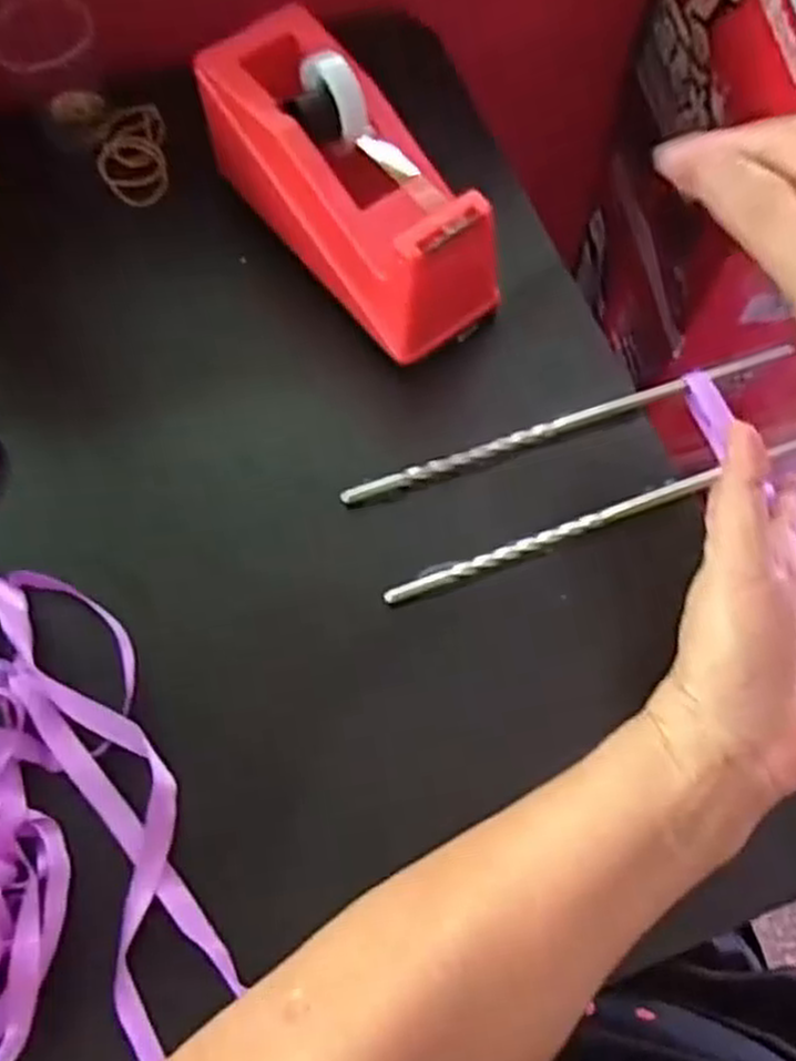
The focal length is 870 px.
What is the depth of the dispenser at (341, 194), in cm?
38.6
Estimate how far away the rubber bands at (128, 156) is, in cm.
44.5
